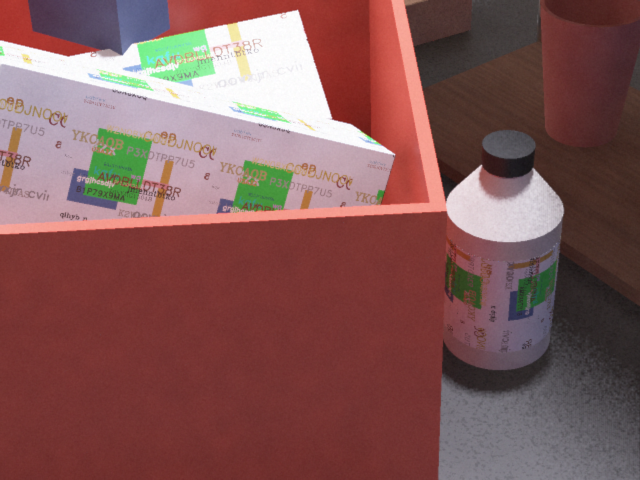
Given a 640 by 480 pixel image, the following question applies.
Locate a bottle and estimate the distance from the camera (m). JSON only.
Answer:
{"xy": [501, 258], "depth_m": 0.680}

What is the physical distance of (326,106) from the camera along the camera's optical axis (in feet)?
2.389

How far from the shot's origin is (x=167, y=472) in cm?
58.5

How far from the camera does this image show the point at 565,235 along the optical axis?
821 millimetres

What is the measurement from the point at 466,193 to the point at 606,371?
0.147m

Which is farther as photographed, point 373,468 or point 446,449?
point 446,449

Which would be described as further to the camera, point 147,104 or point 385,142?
point 385,142

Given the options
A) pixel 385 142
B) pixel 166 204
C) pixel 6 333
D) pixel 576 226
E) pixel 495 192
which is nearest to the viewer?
pixel 6 333

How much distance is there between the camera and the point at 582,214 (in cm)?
83.9

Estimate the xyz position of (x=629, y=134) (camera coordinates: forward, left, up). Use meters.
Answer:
(0.920, -0.240, 0.082)

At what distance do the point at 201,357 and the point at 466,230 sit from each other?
8.13 inches

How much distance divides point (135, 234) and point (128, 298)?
0.035m

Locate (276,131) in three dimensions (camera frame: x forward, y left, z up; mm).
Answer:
(568, 21, 52)

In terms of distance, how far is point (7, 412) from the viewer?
0.556 metres

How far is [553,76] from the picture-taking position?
34.71 inches

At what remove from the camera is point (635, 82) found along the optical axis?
1.004m

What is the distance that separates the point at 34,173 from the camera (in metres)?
0.541

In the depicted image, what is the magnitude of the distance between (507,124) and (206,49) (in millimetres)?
290
